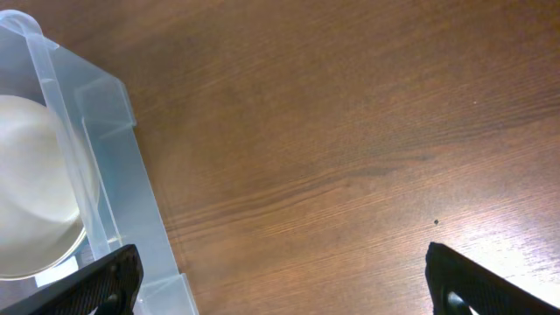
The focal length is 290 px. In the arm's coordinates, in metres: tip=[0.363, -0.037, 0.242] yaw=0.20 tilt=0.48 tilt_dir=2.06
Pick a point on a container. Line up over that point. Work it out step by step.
Container: at (47, 75)
Going straight down, the gripper lands at: (308, 191)
Offset right in the picture: about -0.227 m
Offset up in the picture: about 0.109 m
Picture right, in the arm's axes = (cos(yaw), sin(yaw)) = (cos(0.20), sin(0.20)) = (0.980, 0.199)
Picture up, in the arm's axes = (-sin(yaw), cos(yaw)) = (-0.199, 0.980)
Move = offset right * picture right + offset up * picture up = -0.227 * (0.980, 0.199) + 0.109 * (-0.199, 0.980) = (-0.244, 0.062) m
Goal = tip + move = (0.363, -0.037) + (-0.244, 0.062) = (0.119, 0.025) m
Length of the move = sqrt((-0.244)^2 + 0.062^2) = 0.252 m
Lined up before the move (within 0.02 m)? 0.252 >= 0.02, so no
